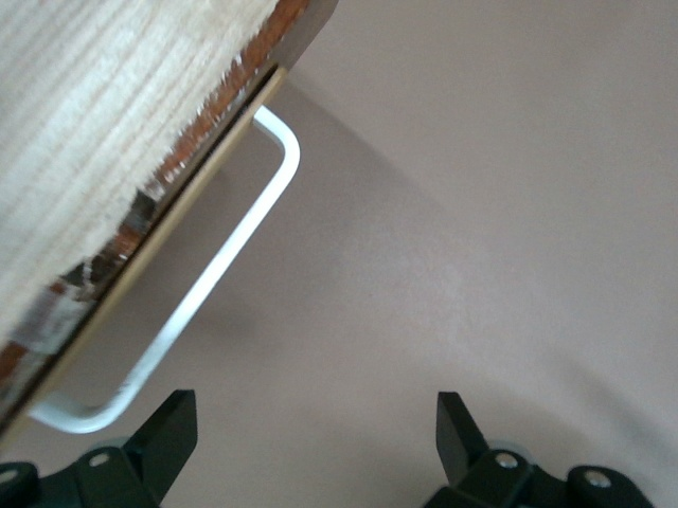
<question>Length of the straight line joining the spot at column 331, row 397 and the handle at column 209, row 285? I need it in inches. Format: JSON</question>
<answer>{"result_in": 7.9}</answer>
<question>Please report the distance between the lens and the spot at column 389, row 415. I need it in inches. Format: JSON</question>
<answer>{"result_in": 14.1}</answer>
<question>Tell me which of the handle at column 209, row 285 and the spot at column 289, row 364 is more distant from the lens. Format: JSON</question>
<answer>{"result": "spot at column 289, row 364"}</answer>
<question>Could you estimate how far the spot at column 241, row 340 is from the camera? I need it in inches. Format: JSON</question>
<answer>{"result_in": 13.0}</answer>
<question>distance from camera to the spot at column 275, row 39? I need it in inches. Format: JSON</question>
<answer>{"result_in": 6.0}</answer>
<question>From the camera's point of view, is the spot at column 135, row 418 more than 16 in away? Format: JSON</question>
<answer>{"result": false}</answer>
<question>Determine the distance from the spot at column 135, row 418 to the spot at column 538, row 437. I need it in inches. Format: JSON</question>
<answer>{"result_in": 14.1}</answer>
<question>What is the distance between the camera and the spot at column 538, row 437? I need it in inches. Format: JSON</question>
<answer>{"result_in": 15.2}</answer>
